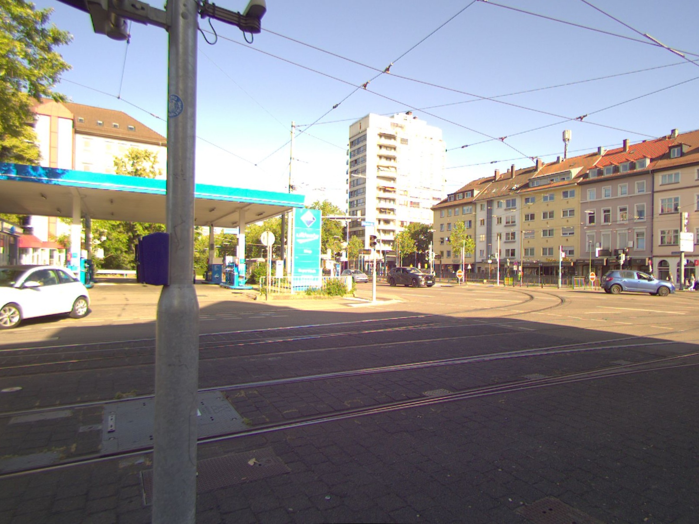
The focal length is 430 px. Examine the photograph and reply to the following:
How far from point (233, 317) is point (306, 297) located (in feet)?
22.3

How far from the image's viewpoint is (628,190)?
5596 cm

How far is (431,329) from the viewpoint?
9.26 metres

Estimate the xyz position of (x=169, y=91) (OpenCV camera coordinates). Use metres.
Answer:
(-0.66, -0.60, 1.61)

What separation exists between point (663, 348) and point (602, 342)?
3.10 feet

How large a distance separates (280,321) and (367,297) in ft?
29.6

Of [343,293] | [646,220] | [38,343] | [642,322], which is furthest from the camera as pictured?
[646,220]

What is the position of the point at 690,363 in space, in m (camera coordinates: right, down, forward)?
(5.06, 1.45, 6.19)

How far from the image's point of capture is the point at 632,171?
55.2 m

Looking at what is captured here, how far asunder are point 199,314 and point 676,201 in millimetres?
58882

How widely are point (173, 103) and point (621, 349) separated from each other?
804 centimetres

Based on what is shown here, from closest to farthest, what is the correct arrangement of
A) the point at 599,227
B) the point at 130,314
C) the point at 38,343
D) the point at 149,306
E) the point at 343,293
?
the point at 38,343, the point at 130,314, the point at 149,306, the point at 343,293, the point at 599,227

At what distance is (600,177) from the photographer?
194 feet

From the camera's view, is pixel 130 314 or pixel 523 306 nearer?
pixel 130 314

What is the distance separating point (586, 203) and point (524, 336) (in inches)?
2438

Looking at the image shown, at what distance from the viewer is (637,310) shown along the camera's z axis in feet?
45.6

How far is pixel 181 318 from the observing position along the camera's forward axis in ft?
38.0

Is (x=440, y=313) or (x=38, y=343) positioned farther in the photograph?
(x=440, y=313)

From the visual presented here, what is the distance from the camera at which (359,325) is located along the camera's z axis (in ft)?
32.2

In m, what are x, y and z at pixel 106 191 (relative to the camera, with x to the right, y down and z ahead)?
(-12.18, -3.39, 22.15)

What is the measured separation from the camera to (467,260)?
255 feet

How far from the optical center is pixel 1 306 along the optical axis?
10.2 meters

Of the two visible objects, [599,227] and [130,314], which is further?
[599,227]
